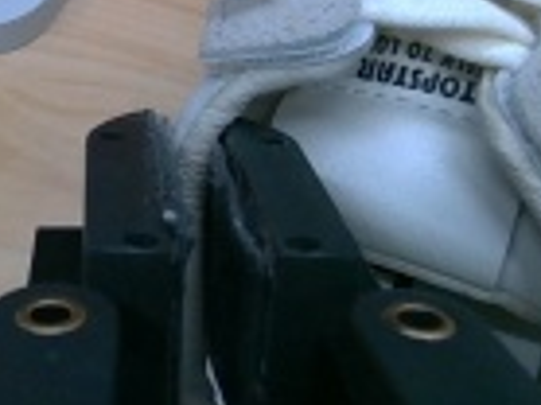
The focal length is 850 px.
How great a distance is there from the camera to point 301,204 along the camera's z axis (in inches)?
3.26

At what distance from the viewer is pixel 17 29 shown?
22.3 cm

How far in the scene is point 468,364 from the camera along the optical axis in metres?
0.07

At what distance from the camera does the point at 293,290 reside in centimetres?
7.6

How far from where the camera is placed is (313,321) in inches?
3.04

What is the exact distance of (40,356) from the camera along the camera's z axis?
0.07 meters

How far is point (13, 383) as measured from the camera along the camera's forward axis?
0.201ft

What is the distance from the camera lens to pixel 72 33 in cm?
23.4
